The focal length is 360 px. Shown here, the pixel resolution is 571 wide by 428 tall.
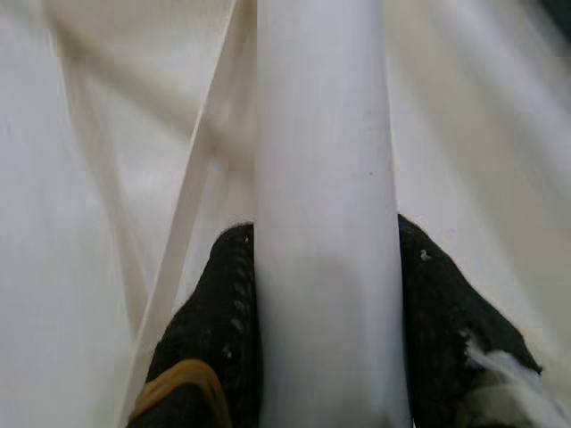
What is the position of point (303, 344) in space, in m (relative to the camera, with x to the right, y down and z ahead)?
(0.003, 0.024, 0.063)

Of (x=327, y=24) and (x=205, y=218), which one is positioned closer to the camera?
(x=327, y=24)

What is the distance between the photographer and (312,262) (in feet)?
0.214

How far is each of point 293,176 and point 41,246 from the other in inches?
5.08

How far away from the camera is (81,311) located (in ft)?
0.463

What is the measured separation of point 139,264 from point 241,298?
0.100m

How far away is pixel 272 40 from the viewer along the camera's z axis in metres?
0.082

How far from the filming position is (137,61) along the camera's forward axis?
16.8cm

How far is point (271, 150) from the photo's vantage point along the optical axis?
0.248 ft

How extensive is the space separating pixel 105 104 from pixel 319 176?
0.457 ft

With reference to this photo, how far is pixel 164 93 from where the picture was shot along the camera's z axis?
16.5cm

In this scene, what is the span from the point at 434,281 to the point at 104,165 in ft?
0.491

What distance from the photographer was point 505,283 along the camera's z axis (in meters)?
0.156

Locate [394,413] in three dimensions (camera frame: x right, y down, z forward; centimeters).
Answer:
(1.9, 3.6, 6.2)

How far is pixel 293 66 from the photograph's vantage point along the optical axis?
7.7 cm

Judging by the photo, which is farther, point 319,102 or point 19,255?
point 19,255

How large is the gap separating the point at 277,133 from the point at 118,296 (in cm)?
10.9

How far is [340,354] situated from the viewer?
62 mm

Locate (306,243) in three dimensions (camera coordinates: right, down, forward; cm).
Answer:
(0.4, 0.7, 6.6)

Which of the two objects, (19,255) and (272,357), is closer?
(272,357)
